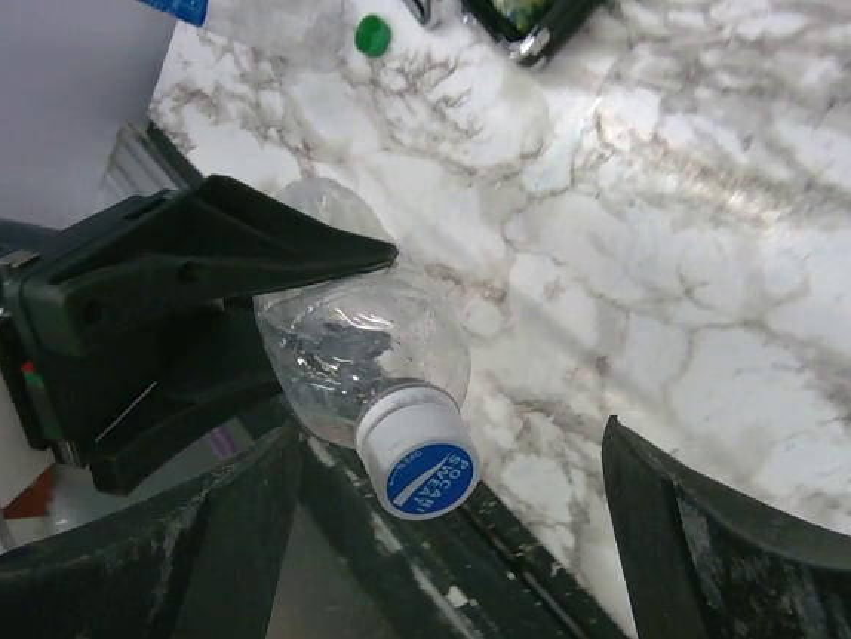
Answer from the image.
- If the white cap located at (414, 441) were perfectly sharp in this shot, would any blur on the green cap located at (374, 36) come from it being behind the focus or in front of the focus?
= behind the focus
- After turning the picture upside down, would the green cap located at (374, 36) end up nearer the bottom edge than the bottle located at (368, 352)?
= yes
- Suppose we store range-from-camera for the white cap located at (414, 441) and the green cap located at (374, 36). Which gets the minimum of the two ranges, the green cap located at (374, 36) or the white cap located at (414, 441)?
= the white cap
- If your eyes travel down the frame, which of the green cap located at (374, 36) or the white cap located at (414, 441) is the final one they meet?
= the white cap
